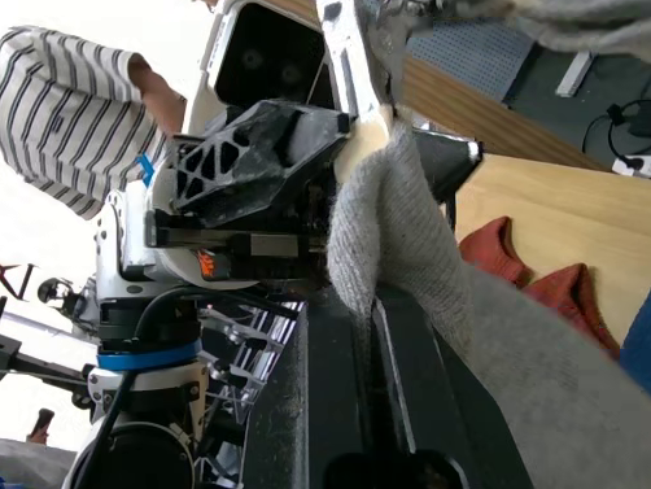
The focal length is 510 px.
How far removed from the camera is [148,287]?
0.272 meters

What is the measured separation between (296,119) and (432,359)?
6.7cm

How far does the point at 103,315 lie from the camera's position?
0.277 meters

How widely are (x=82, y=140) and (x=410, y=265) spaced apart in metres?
1.052

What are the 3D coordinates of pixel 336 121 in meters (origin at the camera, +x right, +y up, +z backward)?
(0.002, 0.024, -0.101)

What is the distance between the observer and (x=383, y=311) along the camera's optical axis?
0.256 ft

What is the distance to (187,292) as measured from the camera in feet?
0.876

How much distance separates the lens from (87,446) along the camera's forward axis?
260 millimetres

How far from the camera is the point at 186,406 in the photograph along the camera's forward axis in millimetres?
280

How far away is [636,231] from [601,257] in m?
0.026

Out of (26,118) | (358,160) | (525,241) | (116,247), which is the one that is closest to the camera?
(358,160)

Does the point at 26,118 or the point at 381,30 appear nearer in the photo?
the point at 381,30

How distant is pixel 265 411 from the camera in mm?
65

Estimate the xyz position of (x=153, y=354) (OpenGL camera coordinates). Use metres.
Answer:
(-0.095, -0.061, -0.275)

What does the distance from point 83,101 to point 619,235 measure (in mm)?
975

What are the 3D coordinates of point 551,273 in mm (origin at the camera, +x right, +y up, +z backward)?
(153, -20, -349)

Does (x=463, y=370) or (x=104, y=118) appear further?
(x=104, y=118)

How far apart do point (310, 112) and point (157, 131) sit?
0.969 meters

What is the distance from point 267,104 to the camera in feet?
0.393

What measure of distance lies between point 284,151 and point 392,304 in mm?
52

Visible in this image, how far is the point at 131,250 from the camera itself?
0.258 m

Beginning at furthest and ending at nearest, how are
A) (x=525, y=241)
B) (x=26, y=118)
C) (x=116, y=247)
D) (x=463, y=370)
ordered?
(x=26, y=118) > (x=525, y=241) > (x=116, y=247) > (x=463, y=370)
